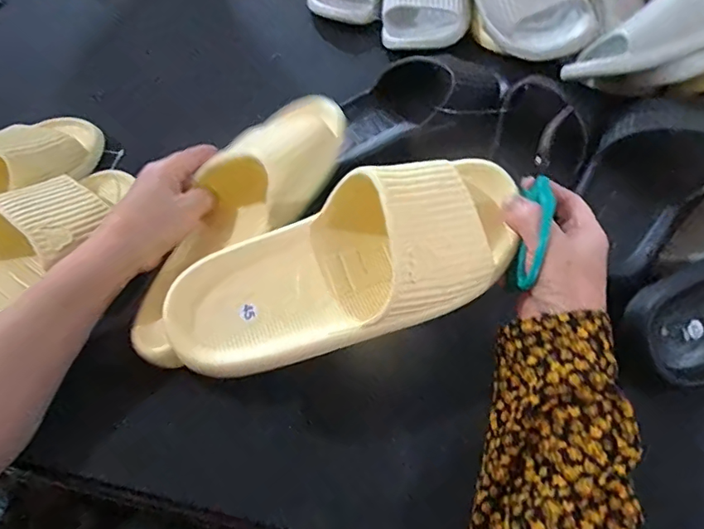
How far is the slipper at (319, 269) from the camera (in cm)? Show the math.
Edges: (164, 308), (517, 190)
True span across the line of sight ≈ 25.0 cm
Span in pixels = √((517 - 164)² + (308 - 190)²) = 372 px
Focal length ≈ 500 px
Depth = focal length × true span / span in pixels = 500 × 25.0 / 372 = 33.6 cm
